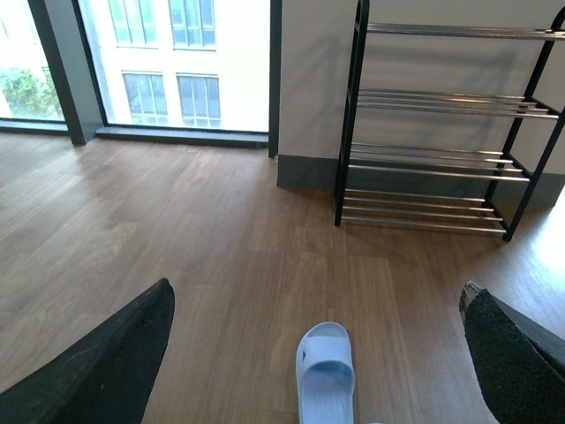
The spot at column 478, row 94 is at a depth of 99.9 cm.
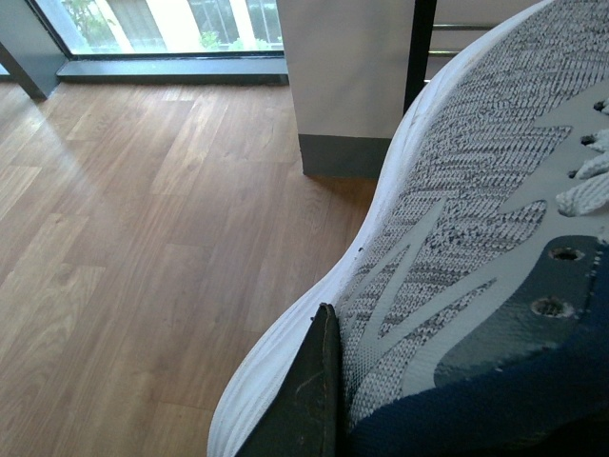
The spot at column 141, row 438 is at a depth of 64.6 cm.
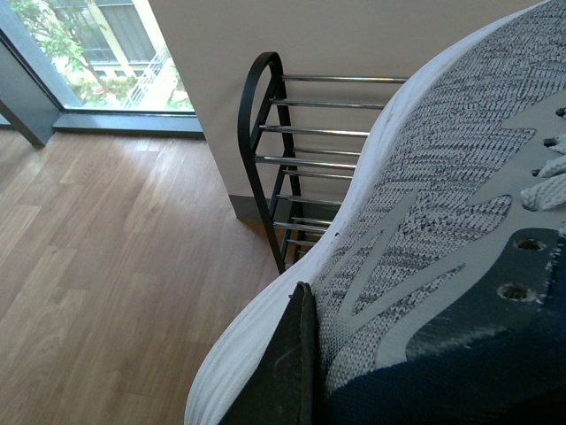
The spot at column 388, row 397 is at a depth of 6.1 cm.
